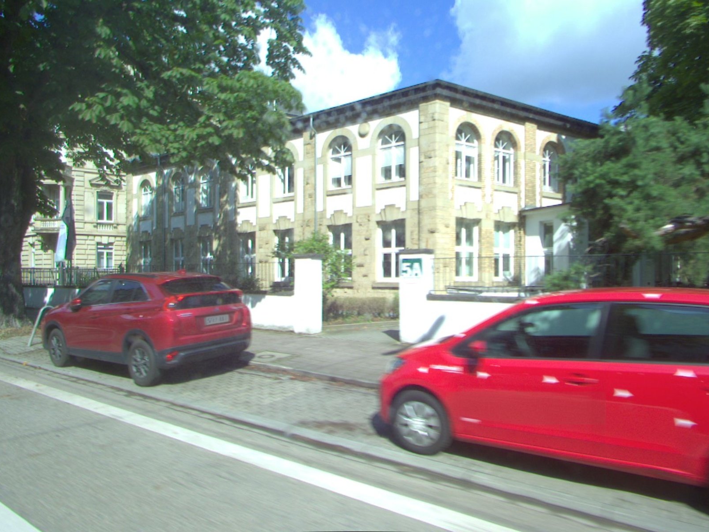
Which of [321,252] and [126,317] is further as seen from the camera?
[321,252]

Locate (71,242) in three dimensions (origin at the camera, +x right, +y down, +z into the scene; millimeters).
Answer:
(-13245, -1061, 20307)

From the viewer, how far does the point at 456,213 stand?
1598 centimetres

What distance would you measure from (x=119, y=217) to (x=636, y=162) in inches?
1378

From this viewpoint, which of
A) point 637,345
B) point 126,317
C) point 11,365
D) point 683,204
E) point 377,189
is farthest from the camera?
point 377,189

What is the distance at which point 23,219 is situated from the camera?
11.6 meters

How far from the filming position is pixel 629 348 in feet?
10.4

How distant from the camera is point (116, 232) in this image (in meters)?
34.3

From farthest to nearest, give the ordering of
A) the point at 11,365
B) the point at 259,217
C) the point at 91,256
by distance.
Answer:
the point at 91,256, the point at 259,217, the point at 11,365

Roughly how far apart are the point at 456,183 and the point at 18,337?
13863 millimetres

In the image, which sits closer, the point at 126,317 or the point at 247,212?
the point at 126,317

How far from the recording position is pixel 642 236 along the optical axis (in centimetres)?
868

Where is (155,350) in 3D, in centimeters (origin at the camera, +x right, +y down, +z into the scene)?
(-284, 116, 619)

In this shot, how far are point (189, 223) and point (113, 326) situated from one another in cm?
1773

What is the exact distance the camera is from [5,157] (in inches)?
417

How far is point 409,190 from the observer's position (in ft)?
52.9

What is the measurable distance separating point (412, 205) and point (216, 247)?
11.1 meters

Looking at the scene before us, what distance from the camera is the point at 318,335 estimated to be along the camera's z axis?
34.7 ft

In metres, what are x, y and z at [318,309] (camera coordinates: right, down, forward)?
(-0.90, 1.05, 10.94)

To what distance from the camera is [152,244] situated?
2646cm

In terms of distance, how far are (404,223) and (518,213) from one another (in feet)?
15.9

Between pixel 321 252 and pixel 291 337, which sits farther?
pixel 321 252

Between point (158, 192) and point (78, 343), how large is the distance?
1943 centimetres
